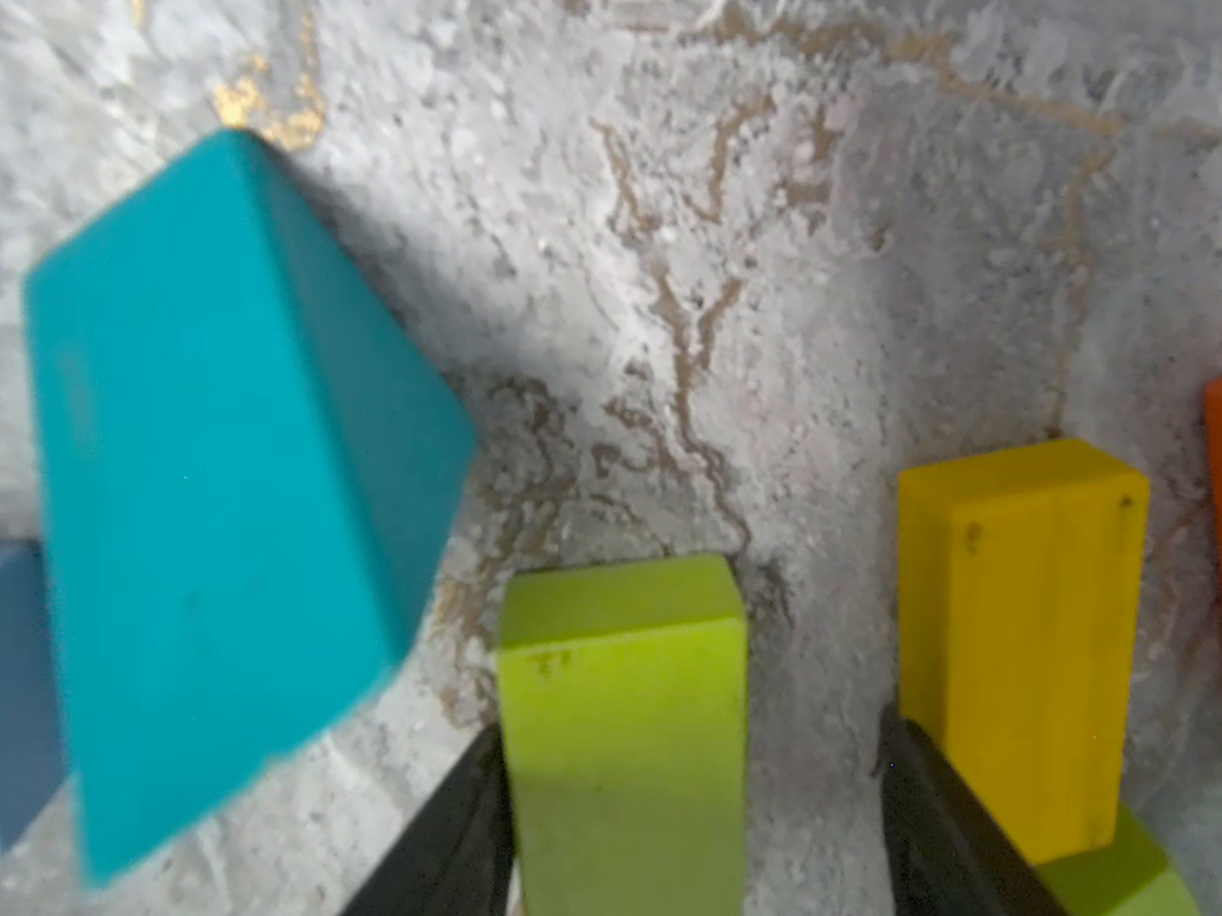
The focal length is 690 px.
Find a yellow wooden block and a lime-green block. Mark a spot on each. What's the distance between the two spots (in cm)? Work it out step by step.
Yellow wooden block: pixel (1021, 524), depth: about 8.9 cm
Lime-green block: pixel (622, 661), depth: about 8.0 cm
Offset across the image: about 5.2 cm
Depth offset = 8.9 - 8.0 = 0.9 cm
Total distance = sqrt(offset across the image^2 + depth offset^2) = sqrt(5.2^2 + 0.9^2) = 5.3 cm
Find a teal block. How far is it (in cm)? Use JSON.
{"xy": [256, 433], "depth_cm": 5.9}
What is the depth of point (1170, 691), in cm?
12.2
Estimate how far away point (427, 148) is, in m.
0.08
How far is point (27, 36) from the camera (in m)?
0.07
